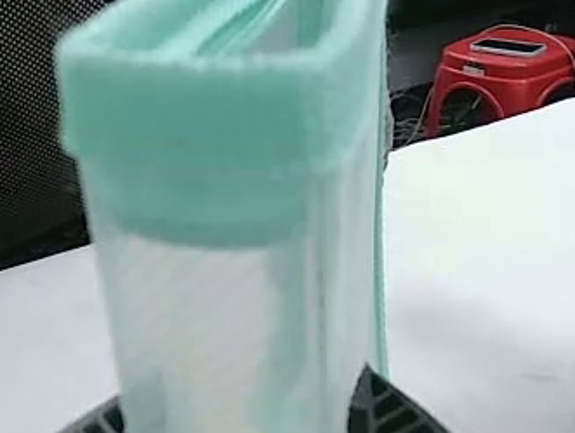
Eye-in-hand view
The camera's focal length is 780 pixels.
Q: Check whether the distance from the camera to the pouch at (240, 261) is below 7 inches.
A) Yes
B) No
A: A) Yes
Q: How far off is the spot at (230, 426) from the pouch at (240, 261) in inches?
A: 1 inch
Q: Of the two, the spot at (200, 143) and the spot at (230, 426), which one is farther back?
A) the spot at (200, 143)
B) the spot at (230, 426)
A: B) the spot at (230, 426)
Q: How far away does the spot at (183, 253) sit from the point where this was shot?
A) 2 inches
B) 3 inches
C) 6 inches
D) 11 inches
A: B) 3 inches
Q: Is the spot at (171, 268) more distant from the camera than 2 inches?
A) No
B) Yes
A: B) Yes
